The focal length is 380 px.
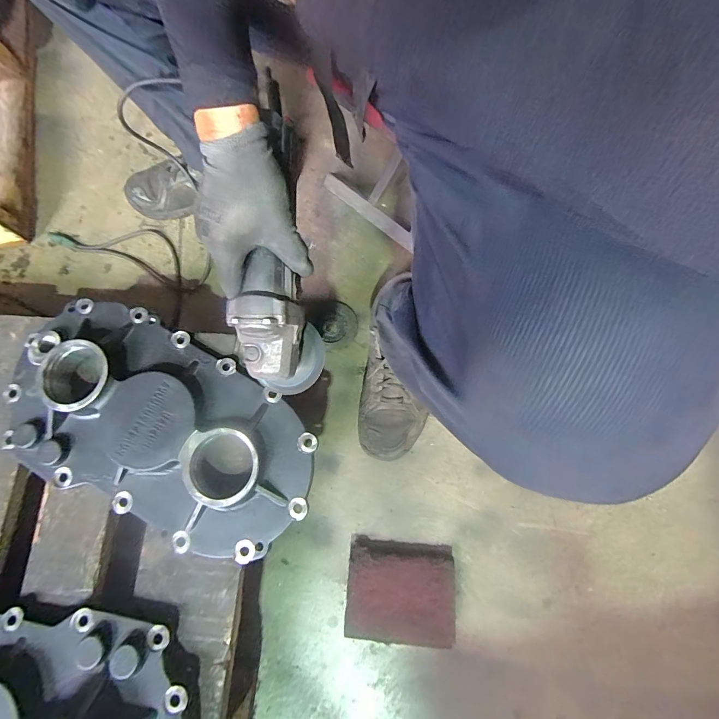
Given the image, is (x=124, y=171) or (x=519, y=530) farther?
(x=124, y=171)

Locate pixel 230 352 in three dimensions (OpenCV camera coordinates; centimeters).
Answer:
(-16.7, -1.0, 48.5)

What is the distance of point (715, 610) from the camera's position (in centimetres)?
52.0

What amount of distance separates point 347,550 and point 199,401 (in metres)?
0.310

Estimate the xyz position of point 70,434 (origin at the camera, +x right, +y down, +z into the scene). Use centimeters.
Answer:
(-34.9, 9.1, 45.4)

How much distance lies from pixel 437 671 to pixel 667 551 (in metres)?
0.372

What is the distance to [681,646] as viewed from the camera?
1.686 ft

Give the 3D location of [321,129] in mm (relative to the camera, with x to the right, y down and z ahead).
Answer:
(-70, -426, 694)

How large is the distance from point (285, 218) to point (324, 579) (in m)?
0.496

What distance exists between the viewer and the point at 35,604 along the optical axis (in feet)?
1.381

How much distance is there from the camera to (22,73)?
29.48 inches

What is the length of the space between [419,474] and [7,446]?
537mm

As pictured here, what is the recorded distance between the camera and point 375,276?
0.661 meters

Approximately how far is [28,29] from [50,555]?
105.0 centimetres

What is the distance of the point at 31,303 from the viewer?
25.77 inches

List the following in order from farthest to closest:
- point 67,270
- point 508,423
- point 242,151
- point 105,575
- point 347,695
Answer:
point 67,270 > point 347,695 > point 105,575 > point 242,151 > point 508,423

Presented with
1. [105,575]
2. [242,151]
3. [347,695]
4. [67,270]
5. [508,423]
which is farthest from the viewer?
[67,270]

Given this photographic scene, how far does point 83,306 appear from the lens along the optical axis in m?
0.497

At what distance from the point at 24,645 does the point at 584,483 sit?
565 millimetres

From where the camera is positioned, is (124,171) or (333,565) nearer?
(333,565)

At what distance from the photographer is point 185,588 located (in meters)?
0.425

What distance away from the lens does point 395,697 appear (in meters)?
0.507

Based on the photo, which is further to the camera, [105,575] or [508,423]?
[105,575]
